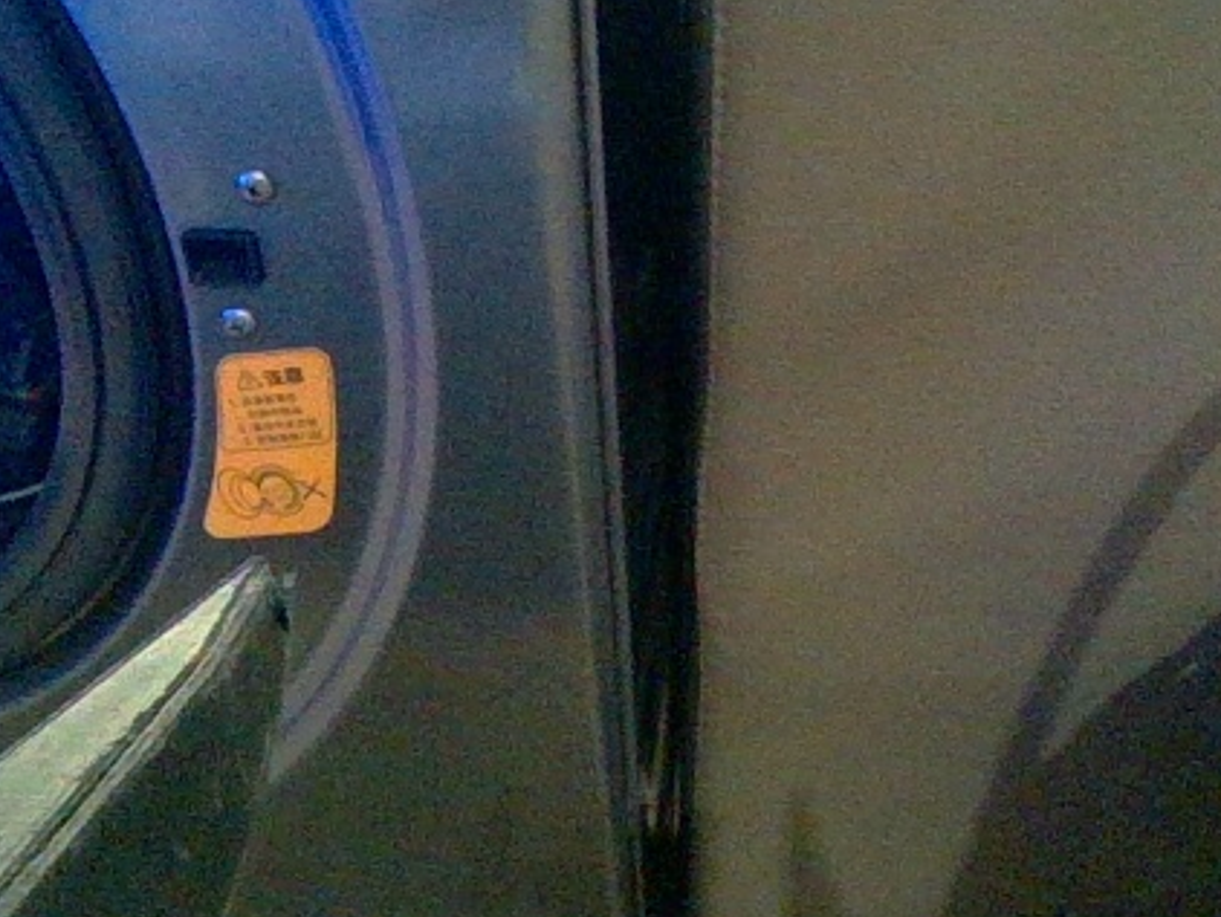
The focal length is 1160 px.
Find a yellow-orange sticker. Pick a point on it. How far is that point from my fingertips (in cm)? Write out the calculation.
Where the fingertips would meet: pixel (730, 579), depth ≈ 10.0 cm
Yellow-orange sticker: pixel (270, 441), depth ≈ 30.4 cm
Forward = object depth − fingertip depth = 30.4 − 10.0 = 20.4 cm
Right of the fingertips ≈ -10.6 cm
Down from the fingertips ≈ 0.9 cm
Total distance = √(forward² + right² + down²) = √(20.4² + (-10.6)² + 0.9²) = 23.0 cm
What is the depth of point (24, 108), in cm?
26.6
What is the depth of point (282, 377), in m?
0.293
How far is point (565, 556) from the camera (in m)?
0.316
